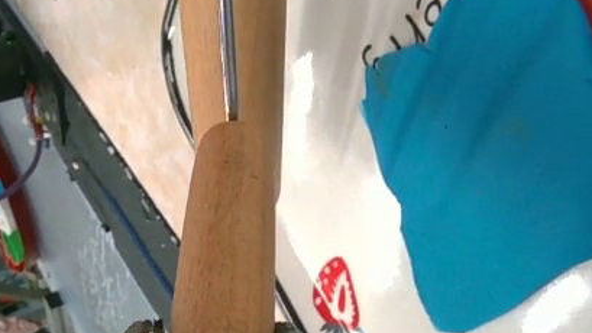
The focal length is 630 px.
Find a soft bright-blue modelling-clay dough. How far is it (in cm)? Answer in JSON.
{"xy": [520, 186], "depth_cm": 17.9}
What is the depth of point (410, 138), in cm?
21.1
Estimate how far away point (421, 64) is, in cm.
19.4
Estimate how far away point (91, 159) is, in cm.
57.1
